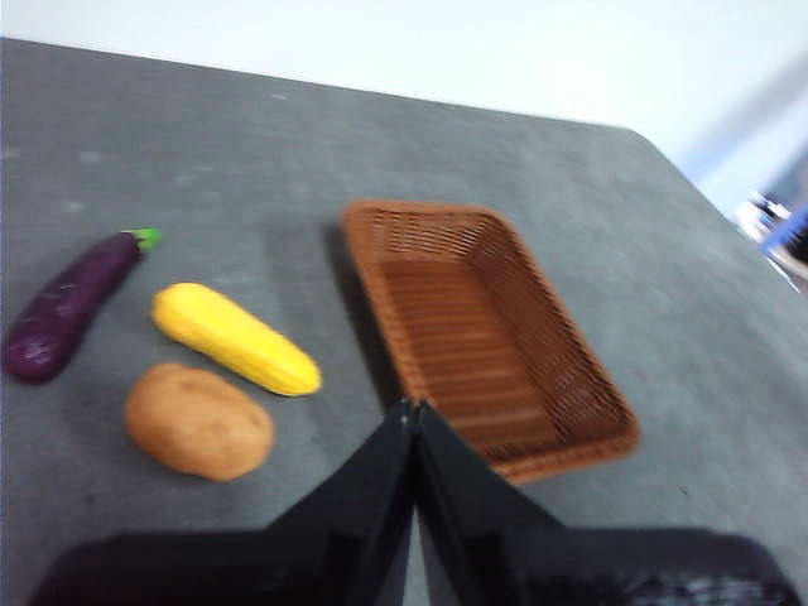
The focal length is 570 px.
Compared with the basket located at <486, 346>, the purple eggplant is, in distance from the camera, closer.
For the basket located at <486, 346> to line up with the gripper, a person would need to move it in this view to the left.
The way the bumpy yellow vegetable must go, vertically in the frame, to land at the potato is down.
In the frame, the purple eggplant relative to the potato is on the left.
